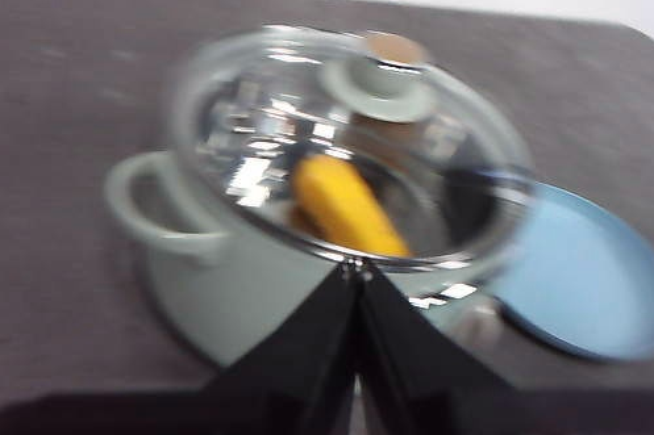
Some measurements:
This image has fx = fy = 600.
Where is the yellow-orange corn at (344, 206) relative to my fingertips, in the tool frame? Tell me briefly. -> Move 0.008 meters left, 0.102 meters down and 0.250 meters forward.
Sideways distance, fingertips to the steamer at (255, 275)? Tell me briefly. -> Maybe 0.051 meters left.
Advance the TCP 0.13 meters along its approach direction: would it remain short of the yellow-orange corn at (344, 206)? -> Yes
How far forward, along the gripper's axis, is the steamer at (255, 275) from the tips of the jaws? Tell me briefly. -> Roughly 0.150 meters ahead of the tips.
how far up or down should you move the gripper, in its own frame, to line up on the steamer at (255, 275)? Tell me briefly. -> You'd move 0.092 meters down.
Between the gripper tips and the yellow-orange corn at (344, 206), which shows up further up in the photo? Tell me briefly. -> The yellow-orange corn at (344, 206) is further up in the photo.
